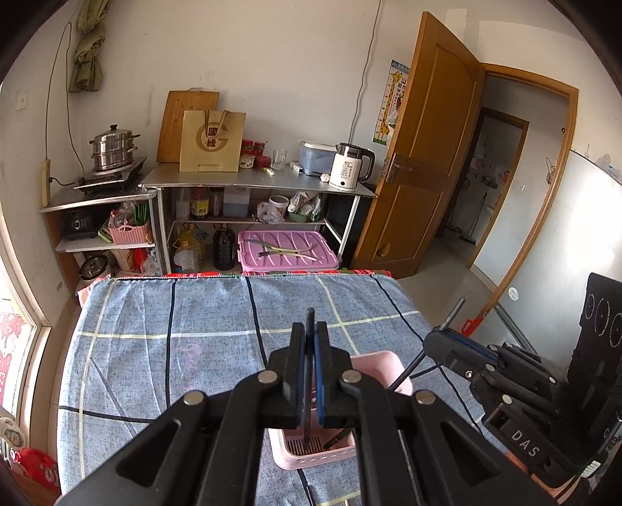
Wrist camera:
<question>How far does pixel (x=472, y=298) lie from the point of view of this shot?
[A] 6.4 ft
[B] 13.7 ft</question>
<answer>A</answer>
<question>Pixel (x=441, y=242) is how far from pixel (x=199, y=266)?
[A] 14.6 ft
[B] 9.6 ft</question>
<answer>B</answer>
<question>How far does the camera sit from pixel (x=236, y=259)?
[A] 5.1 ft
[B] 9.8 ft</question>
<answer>A</answer>
